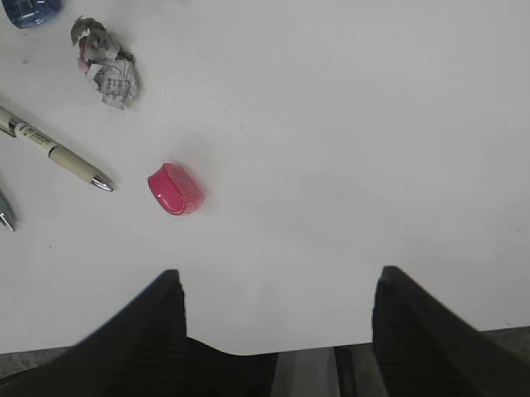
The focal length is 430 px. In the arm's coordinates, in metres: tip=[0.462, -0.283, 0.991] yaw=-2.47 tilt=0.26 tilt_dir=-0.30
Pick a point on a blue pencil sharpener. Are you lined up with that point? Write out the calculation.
Blue pencil sharpener: at (26, 11)
Where the gripper would land: (312, 168)
Gap right in the image ~ -0.211 m
Gap up in the image ~ 0.112 m
Image right, in the arm's axes = (cos(yaw), sin(yaw)) = (cos(-2.47), sin(-2.47)) = (-0.783, -0.622)
Image up, in the arm's axes = (-sin(yaw), cos(yaw)) = (0.622, -0.783)
Move = gap right * image right + gap up * image up = -0.211 * (-0.783, -0.622) + 0.112 * (0.622, -0.783) = (0.235, 0.044) m
New position = tip + move = (0.462, -0.283) + (0.235, 0.044) = (0.697, -0.239) m
Distance to move = sqrt(0.235**2 + 0.044**2) = 0.239 m
Lined up (within 0.02 m)? 0.239 >= 0.02, so no
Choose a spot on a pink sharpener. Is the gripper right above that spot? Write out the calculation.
Pink sharpener: at (173, 187)
Where the gripper would land: (312, 168)
Gap right in the image ~ -0.095 m
Gap up in the image ~ -0.010 m
Image right, in the arm's axes = (cos(yaw), sin(yaw)) = (cos(-2.47), sin(-2.47)) = (-0.783, -0.622)
Image up, in the arm's axes = (-sin(yaw), cos(yaw)) = (0.622, -0.783)
Move = gap right * image right + gap up * image up = -0.095 * (-0.783, -0.622) + (-0.010) * (0.622, -0.783) = (0.068, 0.067) m
New position = tip + move = (0.462, -0.283) + (0.068, 0.067) = (0.530, -0.216) m
Distance to move = sqrt(0.068**2 + 0.067**2) = 0.095 m
Lined up (within 0.02 m)? 0.095 >= 0.02, so no
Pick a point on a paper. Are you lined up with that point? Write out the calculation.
Paper: at (107, 65)
Where the gripper would land: (312, 168)
Gap right in the image ~ -0.151 m
Gap up in the image ~ 0.073 m
Image right, in the arm's axes = (cos(yaw), sin(yaw)) = (cos(-2.47), sin(-2.47)) = (-0.783, -0.622)
Image up, in the arm's axes = (-sin(yaw), cos(yaw)) = (0.622, -0.783)
Move = gap right * image right + gap up * image up = -0.151 * (-0.783, -0.622) + 0.073 * (0.622, -0.783) = (0.164, 0.037) m
New position = tip + move = (0.462, -0.283) + (0.164, 0.037) = (0.626, -0.246) m
Distance to move = sqrt(0.164**2 + 0.037**2) = 0.168 m
Lined up (within 0.02 m)? 0.168 >= 0.02, so no
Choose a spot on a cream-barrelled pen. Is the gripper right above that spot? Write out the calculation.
Cream-barrelled pen: at (12, 124)
Where the gripper would land: (312, 168)
Gap right in the image ~ -0.232 m
Gap up in the image ~ 0.029 m
Image right, in the arm's axes = (cos(yaw), sin(yaw)) = (cos(-2.47), sin(-2.47)) = (-0.783, -0.622)
Image up, in the arm's axes = (-sin(yaw), cos(yaw)) = (0.622, -0.783)
Move = gap right * image right + gap up * image up = -0.232 * (-0.783, -0.622) + 0.029 * (0.622, -0.783) = (0.200, 0.122) m
New position = tip + move = (0.462, -0.283) + (0.200, 0.122) = (0.662, -0.161) m
Distance to move = sqrt(0.200**2 + 0.122**2) = 0.234 m
Lined up (within 0.02 m)? 0.234 >= 0.02, so no
